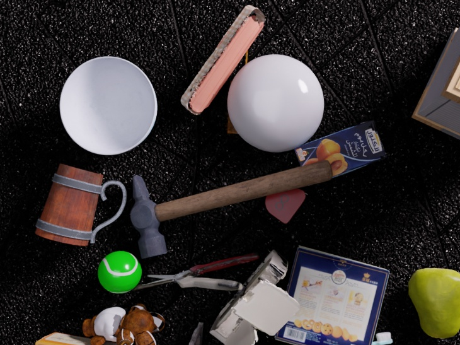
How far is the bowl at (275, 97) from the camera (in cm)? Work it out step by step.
Edges: (275, 54), (275, 152)
Physical span across the line of sight: about 14.8 cm
Apparent span = 152 - 54 = 98 px
Focal length: about 580 px
Distance = focal length * physical span / apparent span = 580 * 14.8 / 98 = 87.6 cm
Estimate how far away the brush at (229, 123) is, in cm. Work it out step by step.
Edges: (245, 52), (232, 134)
Physical span across the line of sight: about 13.0 cm
Apparent span = sqrt((245 - 232)^2 + (134 - 52)^2) = 83 px
Distance = focal length * physical span / apparent span = 580 * 13.0 / 83 = 90.8 cm
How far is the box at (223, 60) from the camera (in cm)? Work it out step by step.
Edges: (259, 9), (187, 110)
Physical span across the line of sight: about 18.9 cm
Apparent span = sqrt((259 - 187)^2 + (110 - 9)^2) = 124 px
Distance = focal length * physical span / apparent span = 580 * 18.9 / 124 = 88.4 cm
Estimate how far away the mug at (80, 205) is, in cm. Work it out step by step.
Edges: (95, 173), (70, 244)
Physical span across the line of sight: about 11.6 cm
Apparent span = sqrt((95 - 70)^2 + (244 - 173)^2) = 75 px
Distance = focal length * physical span / apparent span = 580 * 11.6 / 75 = 89.7 cm
